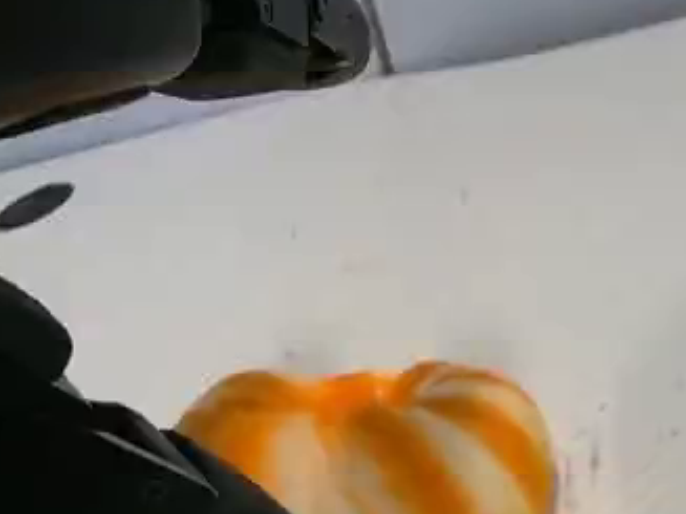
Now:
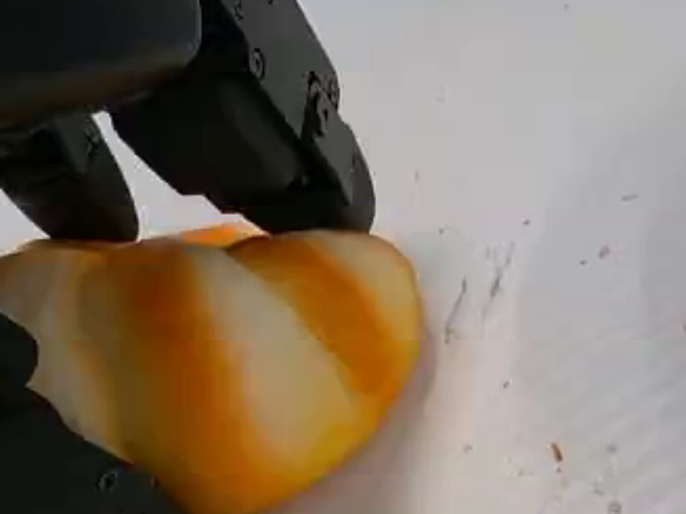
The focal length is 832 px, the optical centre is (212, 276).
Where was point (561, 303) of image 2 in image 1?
[652, 474]
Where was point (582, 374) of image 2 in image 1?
out of view
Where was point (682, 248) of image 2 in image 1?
out of view
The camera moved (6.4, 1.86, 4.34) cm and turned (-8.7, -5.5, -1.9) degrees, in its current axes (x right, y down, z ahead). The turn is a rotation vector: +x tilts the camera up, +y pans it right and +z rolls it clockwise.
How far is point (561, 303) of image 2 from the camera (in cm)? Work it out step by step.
In image 1: (652, 474)
Lens distortion: small
With the camera's turn undone = (652, 474) rotated by (8.7, 5.5, 1.9) degrees = (741, 368)
Parallax in x = 741 - 561 = 180 px
Pixels from centre = 741 - 212 = 529 px
Depth = (focal length * move right - pixels from centre * move ahead) / parallax = (832 * 6.4 - 529 * 4.34) / 180 = (5324.8 - 2295.86) / 180 = 3028.94 / 180 = 16.8 cm
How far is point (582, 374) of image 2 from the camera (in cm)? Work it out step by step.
In image 1: out of view, so can't triangulate
Estimated depth ≈ 14.7 cm
